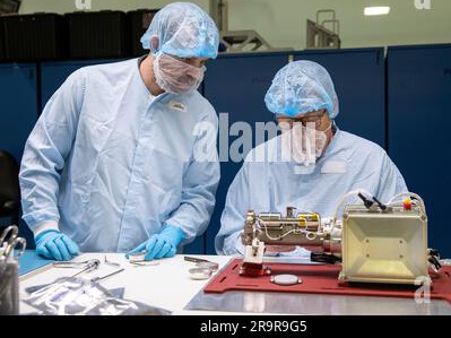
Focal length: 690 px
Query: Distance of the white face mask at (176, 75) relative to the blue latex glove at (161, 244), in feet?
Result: Around 1.7 ft
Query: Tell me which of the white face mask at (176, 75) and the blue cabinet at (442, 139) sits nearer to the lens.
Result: The white face mask
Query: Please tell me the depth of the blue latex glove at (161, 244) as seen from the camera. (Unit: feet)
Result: Around 6.1 ft
